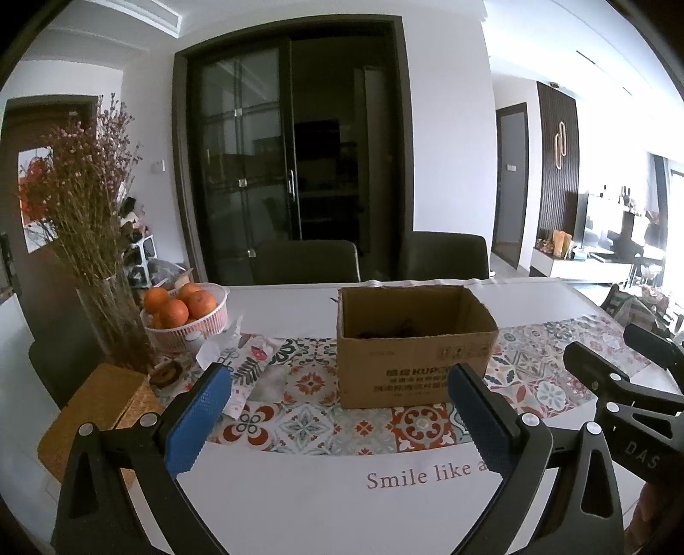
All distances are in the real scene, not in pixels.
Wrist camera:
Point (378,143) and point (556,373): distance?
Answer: about 1.66 metres
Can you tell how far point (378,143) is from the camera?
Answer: about 1.56 metres
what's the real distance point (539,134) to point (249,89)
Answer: about 2.83 metres
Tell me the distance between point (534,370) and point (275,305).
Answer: about 0.68 metres
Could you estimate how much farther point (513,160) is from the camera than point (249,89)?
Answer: about 1.44 metres
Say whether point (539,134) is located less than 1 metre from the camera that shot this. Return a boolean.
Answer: false
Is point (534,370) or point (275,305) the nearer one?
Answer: point (534,370)
